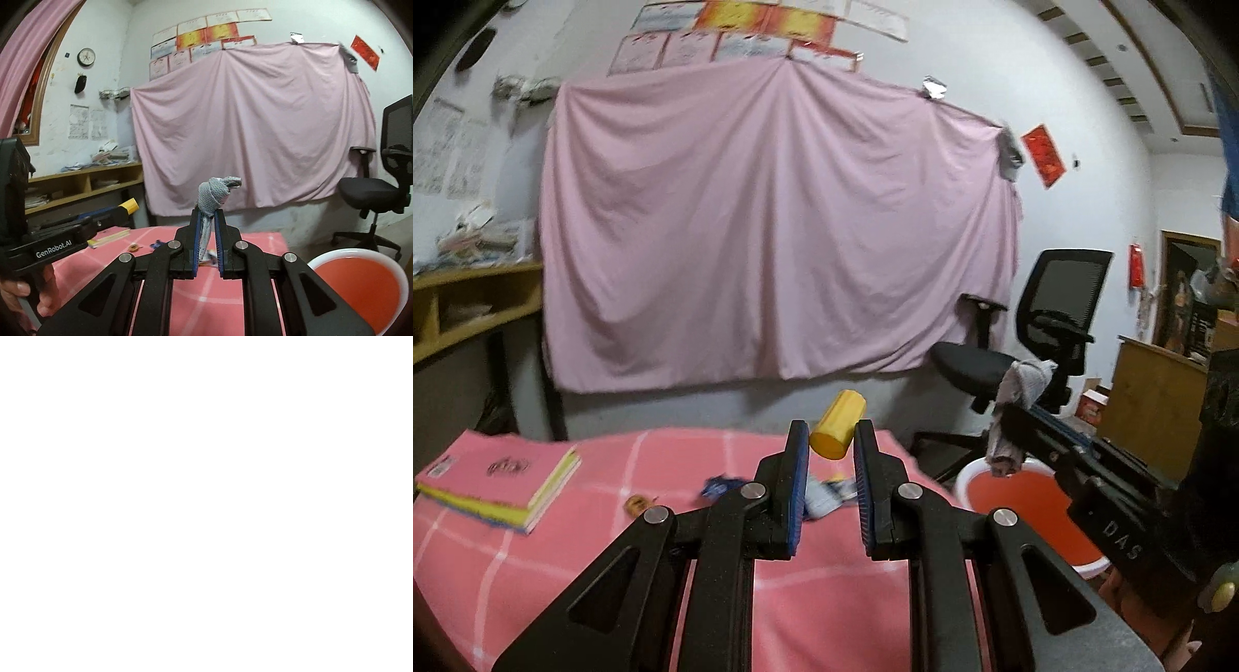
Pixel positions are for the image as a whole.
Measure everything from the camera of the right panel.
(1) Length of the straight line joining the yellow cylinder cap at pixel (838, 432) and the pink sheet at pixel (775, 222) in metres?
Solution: Approx. 0.912 m.
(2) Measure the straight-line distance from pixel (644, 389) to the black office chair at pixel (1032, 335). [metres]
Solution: Approx. 1.482 m.
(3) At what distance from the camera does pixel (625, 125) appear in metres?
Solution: Approx. 0.676 m.
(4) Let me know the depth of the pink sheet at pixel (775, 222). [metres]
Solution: Approx. 0.908 m.
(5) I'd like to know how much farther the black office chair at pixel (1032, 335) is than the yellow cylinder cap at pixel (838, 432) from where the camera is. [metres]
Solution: Approx. 0.987 m.
